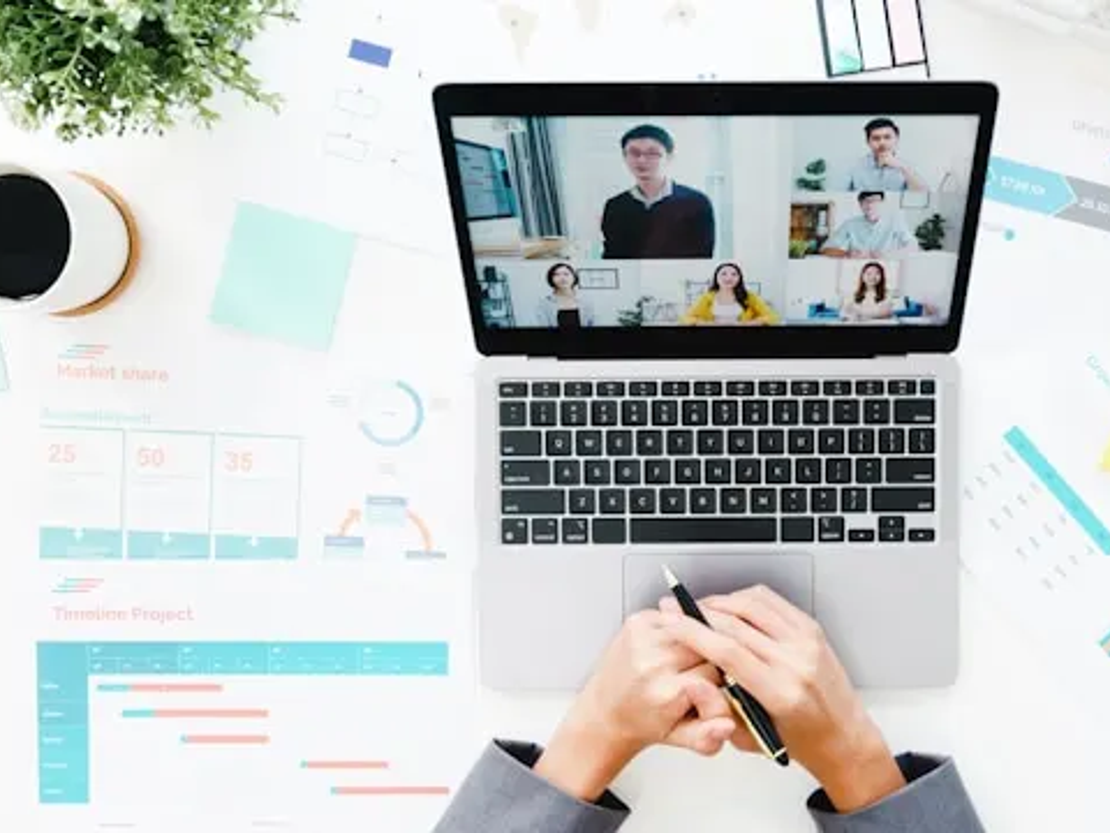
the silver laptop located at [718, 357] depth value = 934 millimetres.
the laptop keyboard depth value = 935 millimetres.
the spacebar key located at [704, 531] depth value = 938 millimetres.
